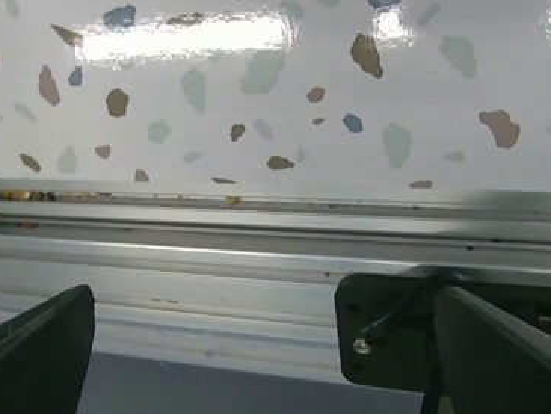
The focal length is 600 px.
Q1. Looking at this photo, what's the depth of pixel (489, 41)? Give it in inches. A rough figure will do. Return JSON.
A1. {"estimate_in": 9}

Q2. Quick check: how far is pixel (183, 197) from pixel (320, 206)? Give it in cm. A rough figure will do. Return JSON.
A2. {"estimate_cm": 7}

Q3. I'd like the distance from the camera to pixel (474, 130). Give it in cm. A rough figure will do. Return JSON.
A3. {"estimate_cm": 25}

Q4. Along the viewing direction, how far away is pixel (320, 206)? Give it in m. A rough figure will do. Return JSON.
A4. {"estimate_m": 0.30}

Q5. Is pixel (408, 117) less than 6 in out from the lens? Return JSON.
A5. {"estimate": false}

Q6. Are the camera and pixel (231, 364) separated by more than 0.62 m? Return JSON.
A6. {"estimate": false}

